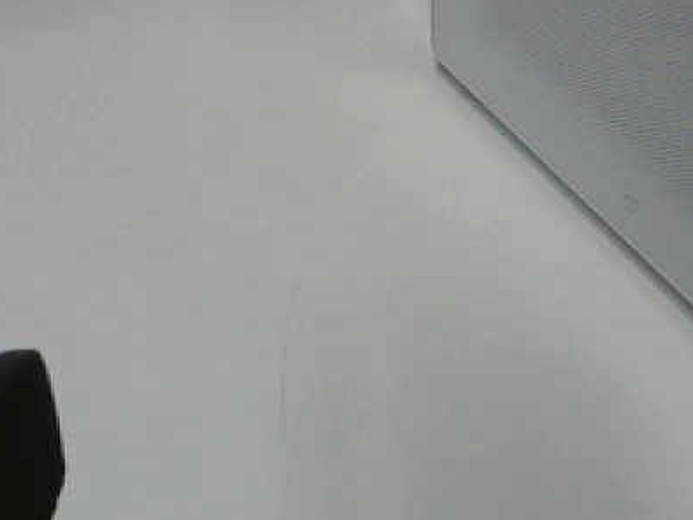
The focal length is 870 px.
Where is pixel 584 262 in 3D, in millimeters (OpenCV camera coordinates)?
(124, 1, 446)

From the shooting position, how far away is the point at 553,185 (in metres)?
0.482

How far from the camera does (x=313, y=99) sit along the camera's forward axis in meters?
0.547

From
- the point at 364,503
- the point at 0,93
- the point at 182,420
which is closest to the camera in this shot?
the point at 364,503

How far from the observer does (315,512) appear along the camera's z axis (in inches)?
14.86

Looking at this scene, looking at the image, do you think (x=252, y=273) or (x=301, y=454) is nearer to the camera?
(x=301, y=454)

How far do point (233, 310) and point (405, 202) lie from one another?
11.3cm

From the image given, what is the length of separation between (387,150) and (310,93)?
0.073 meters

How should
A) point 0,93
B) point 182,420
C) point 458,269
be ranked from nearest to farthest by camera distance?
point 182,420 < point 458,269 < point 0,93

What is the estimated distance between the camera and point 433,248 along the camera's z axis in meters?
0.462

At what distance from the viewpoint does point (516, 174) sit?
0.489m

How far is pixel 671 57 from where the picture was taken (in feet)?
1.140

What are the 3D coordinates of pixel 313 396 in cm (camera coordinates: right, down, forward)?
(-1.5, 6.4, 41.3)

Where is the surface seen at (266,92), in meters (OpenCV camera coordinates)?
(-0.051, -0.108, 0.555)

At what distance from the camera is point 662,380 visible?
39.9cm

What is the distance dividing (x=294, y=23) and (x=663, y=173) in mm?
305

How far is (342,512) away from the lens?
1.234 feet

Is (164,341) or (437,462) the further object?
(164,341)

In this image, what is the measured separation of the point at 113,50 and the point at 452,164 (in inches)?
10.11

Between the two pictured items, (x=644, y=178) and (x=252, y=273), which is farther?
(x=252, y=273)

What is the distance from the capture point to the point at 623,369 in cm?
40.4

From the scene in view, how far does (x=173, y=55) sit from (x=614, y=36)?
1.051 ft

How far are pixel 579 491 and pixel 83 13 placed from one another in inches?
18.62
